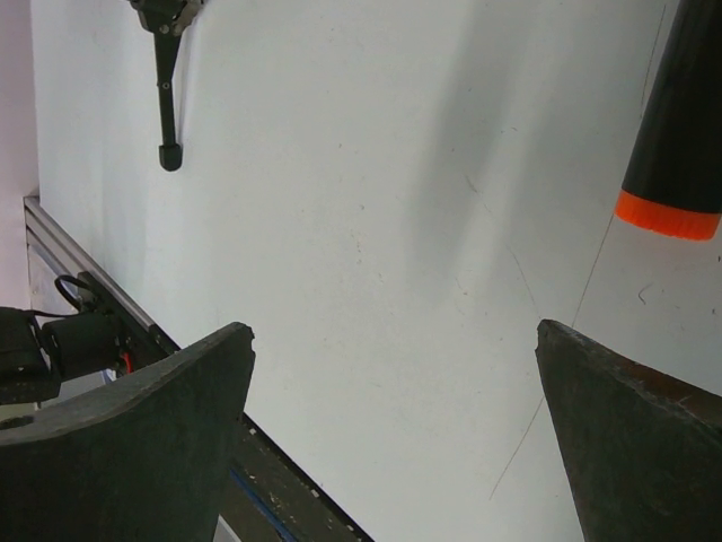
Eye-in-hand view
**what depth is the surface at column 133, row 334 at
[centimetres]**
51.0 cm

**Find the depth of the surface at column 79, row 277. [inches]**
23.3 in

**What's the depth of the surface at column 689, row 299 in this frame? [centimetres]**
17.2 cm

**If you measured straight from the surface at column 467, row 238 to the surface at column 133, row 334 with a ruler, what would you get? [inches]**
15.8 in

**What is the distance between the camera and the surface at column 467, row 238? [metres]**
0.234 m

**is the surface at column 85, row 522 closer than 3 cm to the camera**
no

